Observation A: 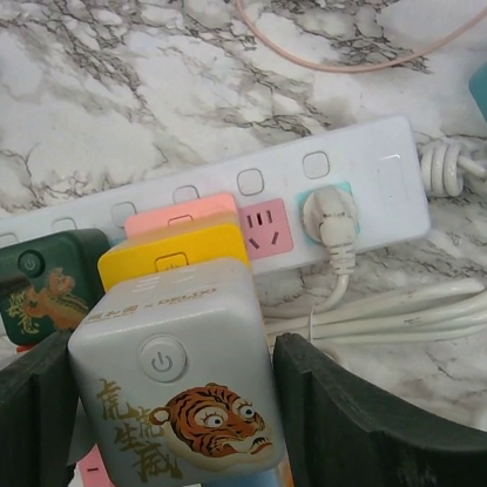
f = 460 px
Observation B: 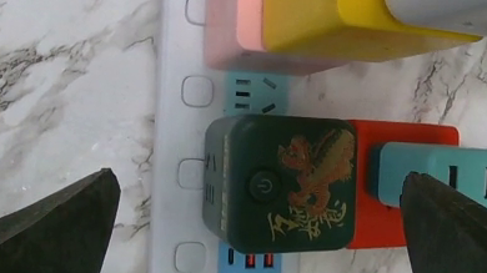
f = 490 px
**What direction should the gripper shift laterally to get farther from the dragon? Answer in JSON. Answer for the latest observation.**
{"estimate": "left"}

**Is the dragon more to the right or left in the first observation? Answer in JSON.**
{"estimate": "left"}

